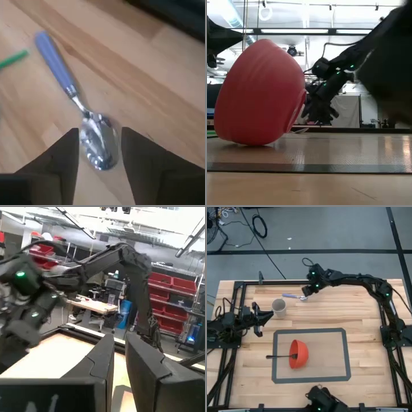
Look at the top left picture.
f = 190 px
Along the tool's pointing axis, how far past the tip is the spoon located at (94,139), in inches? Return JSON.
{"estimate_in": 1.5}
